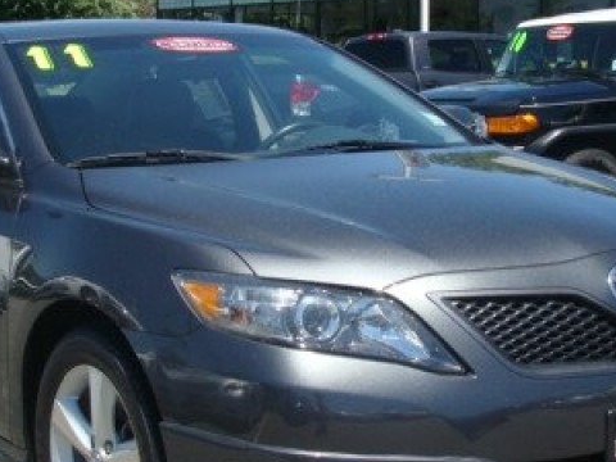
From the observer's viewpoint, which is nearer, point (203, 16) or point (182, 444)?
point (182, 444)

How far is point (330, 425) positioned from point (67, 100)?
1807 mm

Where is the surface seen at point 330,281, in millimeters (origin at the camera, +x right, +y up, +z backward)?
(56, -128, -3553)

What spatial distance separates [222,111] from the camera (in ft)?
16.0

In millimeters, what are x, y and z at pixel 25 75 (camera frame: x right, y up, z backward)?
(-977, 538, -4793)

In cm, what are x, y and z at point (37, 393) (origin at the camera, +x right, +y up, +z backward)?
(-81, -49, -423)

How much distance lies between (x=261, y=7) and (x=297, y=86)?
36.6 meters

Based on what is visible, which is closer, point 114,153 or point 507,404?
point 507,404

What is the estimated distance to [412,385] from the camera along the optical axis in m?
3.46

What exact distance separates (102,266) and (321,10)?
3575 centimetres

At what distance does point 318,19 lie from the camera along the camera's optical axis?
129ft

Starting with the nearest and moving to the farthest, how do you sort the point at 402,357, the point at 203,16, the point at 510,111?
the point at 402,357
the point at 510,111
the point at 203,16

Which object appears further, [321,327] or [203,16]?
[203,16]

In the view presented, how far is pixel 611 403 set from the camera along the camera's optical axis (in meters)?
3.60

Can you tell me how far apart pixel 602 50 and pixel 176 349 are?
9.20 m

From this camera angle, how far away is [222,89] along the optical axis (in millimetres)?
4994

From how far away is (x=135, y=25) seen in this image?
5.36m

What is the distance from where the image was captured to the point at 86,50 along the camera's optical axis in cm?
499

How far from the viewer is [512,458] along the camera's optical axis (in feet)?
11.5

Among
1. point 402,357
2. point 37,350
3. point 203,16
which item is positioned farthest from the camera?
point 203,16

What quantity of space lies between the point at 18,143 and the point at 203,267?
3.81 ft

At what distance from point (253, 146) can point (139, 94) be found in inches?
17.7

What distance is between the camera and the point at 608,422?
361 centimetres
